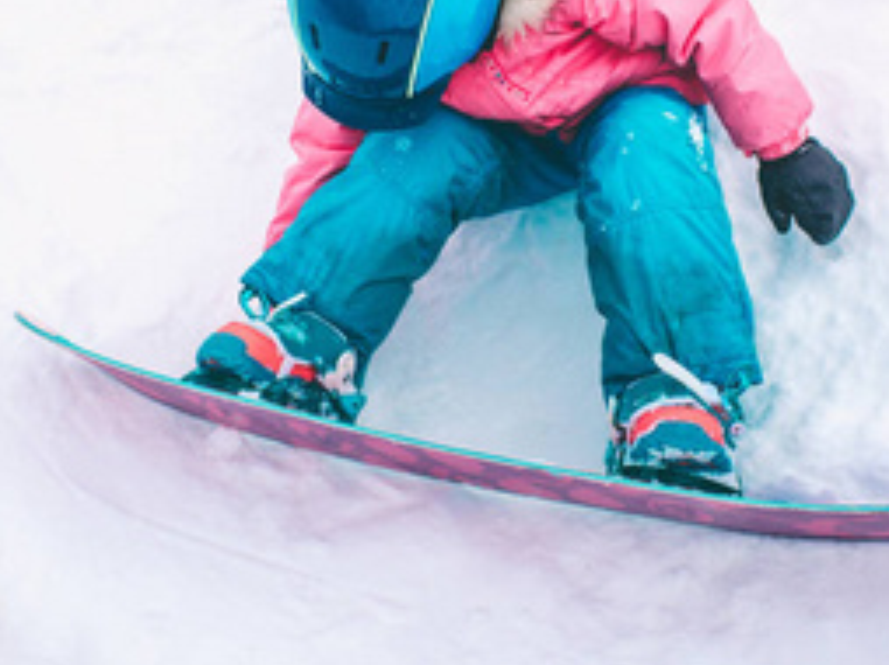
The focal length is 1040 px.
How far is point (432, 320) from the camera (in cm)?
131.8
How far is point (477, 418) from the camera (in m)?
1.243
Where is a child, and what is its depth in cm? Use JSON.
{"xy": [512, 117], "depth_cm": 117.0}
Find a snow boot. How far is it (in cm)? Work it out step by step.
Position in the image: (281, 358)
Edges: (204, 341), (355, 379)
Apparent span = √((355 − 204)² + (379 − 341)²) = 156 px
Actual span ≈ 17.2 cm
Depth = focal length × actual span ÷ apparent span = 1040 × 17.2 ÷ 156 = 114.7 cm
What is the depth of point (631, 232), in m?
1.082
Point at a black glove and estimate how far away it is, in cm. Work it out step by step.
Position in the image: (806, 190)
Edges: (778, 159), (841, 229)
Apparent span = √((841 − 778)² + (229 − 159)²) = 94 px
Actual span ≈ 10.4 cm
Depth = focal length × actual span ÷ apparent span = 1040 × 10.4 ÷ 94 = 115.1 cm
